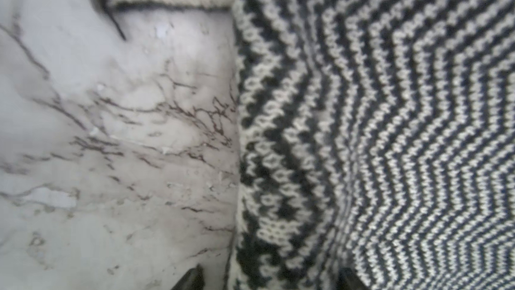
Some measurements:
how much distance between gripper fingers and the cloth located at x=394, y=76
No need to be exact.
0.10 m
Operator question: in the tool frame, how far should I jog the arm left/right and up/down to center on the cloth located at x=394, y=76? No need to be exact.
right by 0.05 m and up by 0.08 m
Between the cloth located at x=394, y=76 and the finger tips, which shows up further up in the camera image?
the cloth located at x=394, y=76
